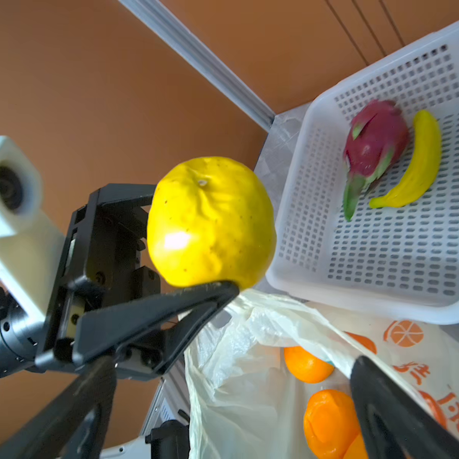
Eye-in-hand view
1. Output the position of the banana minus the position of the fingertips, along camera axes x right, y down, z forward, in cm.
(26.1, -11.8, 25.6)
